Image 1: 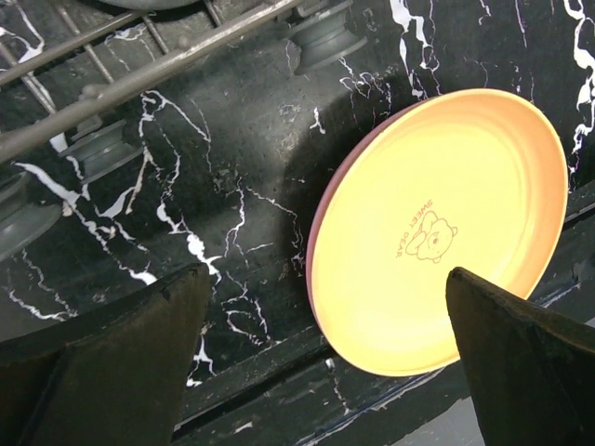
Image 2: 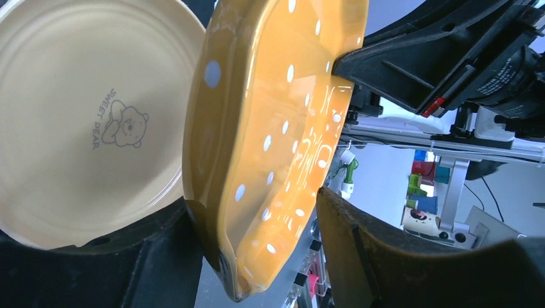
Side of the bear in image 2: left.
